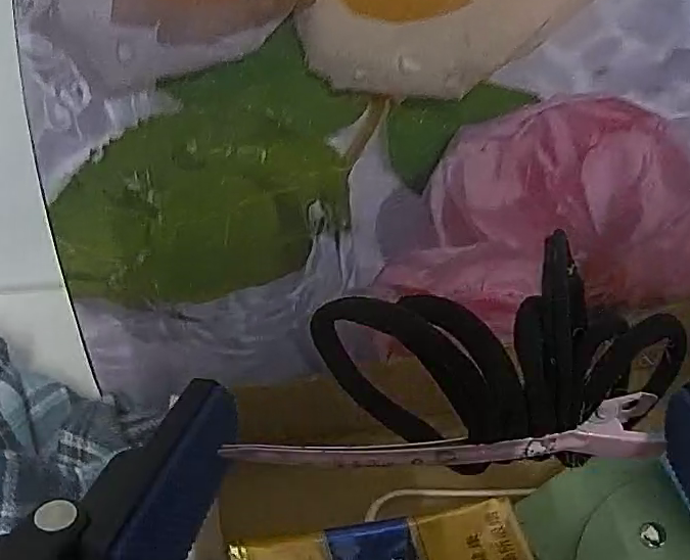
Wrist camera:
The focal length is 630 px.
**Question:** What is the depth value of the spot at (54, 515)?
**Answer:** Looks like 3.1 in.

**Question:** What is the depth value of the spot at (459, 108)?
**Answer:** Looks like 7.2 in.

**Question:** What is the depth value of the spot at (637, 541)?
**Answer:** Looks like 6.9 in.

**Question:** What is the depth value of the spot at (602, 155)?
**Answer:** Looks like 7.6 in.

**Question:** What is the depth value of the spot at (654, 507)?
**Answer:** Looks like 7.2 in.

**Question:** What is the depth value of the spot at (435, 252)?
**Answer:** Looks like 8.2 in.

